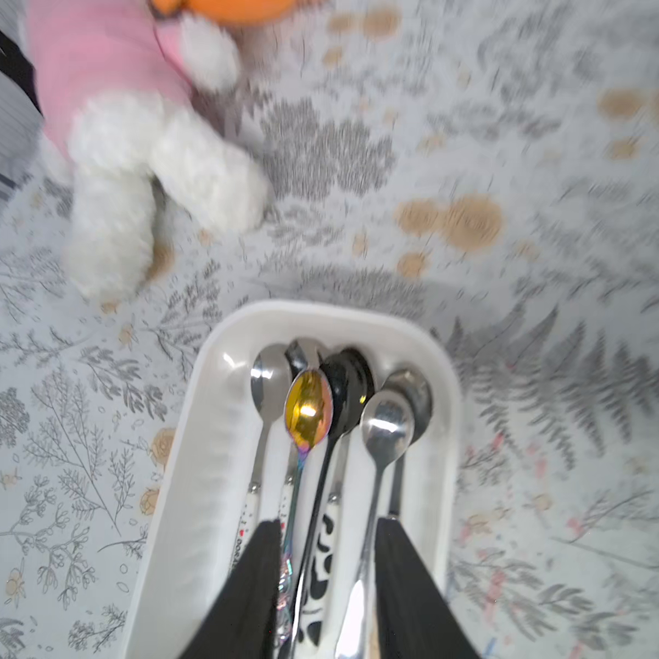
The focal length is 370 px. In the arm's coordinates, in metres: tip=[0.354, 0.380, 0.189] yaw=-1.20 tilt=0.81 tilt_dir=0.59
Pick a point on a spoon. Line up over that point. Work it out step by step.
Spoon: pixel (385, 424)
Spot straight below the gripper: (384, 492)
Error right in the image: about 0.004 m
Error up in the image: about 0.040 m
Image right, in the arm's axes = (cos(yaw), sin(yaw)) = (cos(-1.20), sin(-1.20)) = (0.362, -0.932)
Image up, in the arm's axes = (-sin(yaw), cos(yaw)) = (0.932, 0.362)
Move = error right * image right + error up * image up = 0.004 * (0.362, -0.932) + 0.040 * (0.932, 0.362) = (0.039, 0.011) m
New position = tip + move = (0.354, 0.380) + (0.039, 0.011) = (0.393, 0.391) m
Distance to move = sqrt(0.039^2 + 0.011^2) = 0.041 m
Lined up before the move (within 0.02 m)? 0.041 >= 0.02, so no
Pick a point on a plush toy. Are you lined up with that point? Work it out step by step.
Plush toy: pixel (122, 65)
Spot straight below the gripper: (384, 492)
Error right in the image: about -0.187 m
Error up in the image: about 0.296 m
Image right, in the arm's axes = (cos(yaw), sin(yaw)) = (cos(-1.20), sin(-1.20)) = (0.362, -0.932)
Image up, in the arm's axes = (-sin(yaw), cos(yaw)) = (0.932, 0.362)
Move = error right * image right + error up * image up = -0.187 * (0.362, -0.932) + 0.296 * (0.932, 0.362) = (0.208, 0.281) m
New position = tip + move = (0.354, 0.380) + (0.208, 0.281) = (0.562, 0.661) m
Distance to move = sqrt(0.208^2 + 0.281^2) = 0.350 m
Lined up (within 0.02 m)? 0.350 >= 0.02, so no
